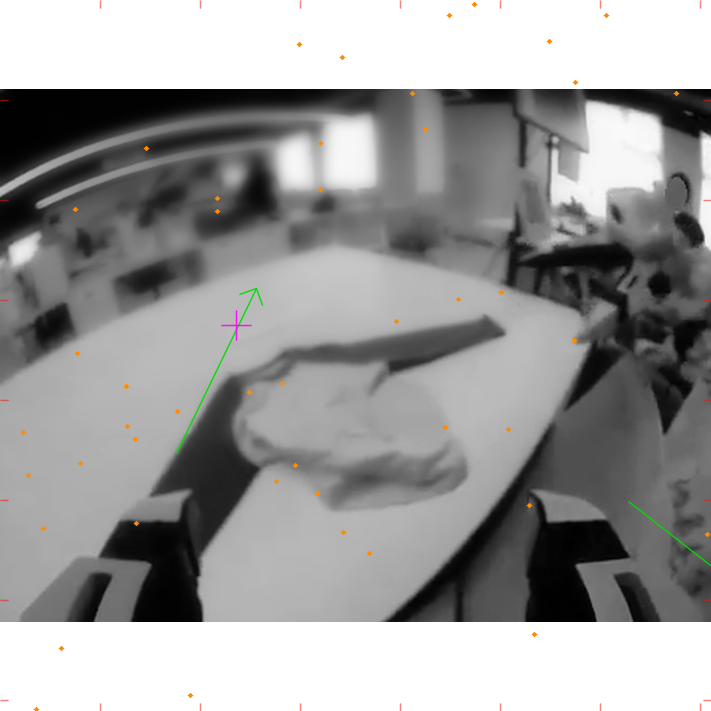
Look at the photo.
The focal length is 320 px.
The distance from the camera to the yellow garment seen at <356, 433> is 40.8 centimetres.
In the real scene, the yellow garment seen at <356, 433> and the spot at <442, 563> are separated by 20.2 centimetres, point to point.
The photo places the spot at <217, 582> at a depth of 23.9 centimetres.
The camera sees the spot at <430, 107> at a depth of 342.4 centimetres.
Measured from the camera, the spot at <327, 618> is 21.5 centimetres away.
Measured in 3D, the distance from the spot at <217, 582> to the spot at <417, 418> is 33.4 centimetres.
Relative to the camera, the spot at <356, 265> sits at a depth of 114.5 centimetres.
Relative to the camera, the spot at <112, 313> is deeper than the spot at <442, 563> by 156.7 centimetres.
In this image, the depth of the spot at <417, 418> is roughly 43.7 centimetres.
